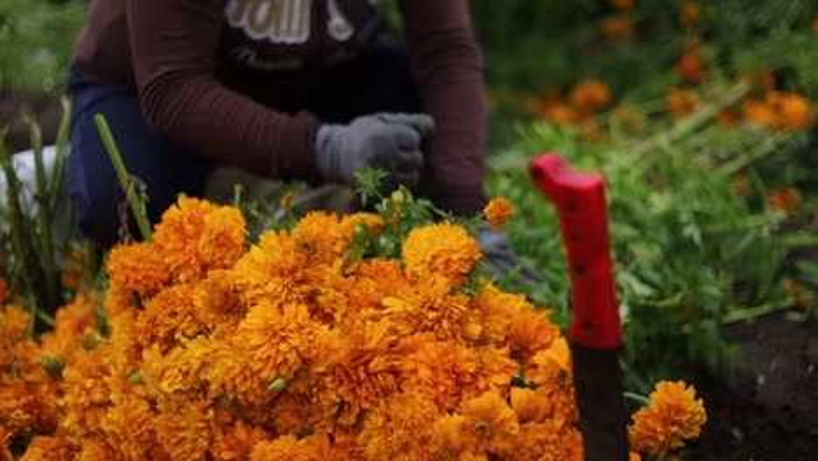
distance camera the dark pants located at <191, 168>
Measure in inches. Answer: 61.1
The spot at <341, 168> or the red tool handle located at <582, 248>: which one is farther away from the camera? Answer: spot at <341, 168>
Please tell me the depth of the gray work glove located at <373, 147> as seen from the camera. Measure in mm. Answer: 1360
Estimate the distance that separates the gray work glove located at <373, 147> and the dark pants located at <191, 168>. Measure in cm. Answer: 27.0
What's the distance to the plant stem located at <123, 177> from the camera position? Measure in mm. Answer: 1380
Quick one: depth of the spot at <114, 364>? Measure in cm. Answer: 127.7
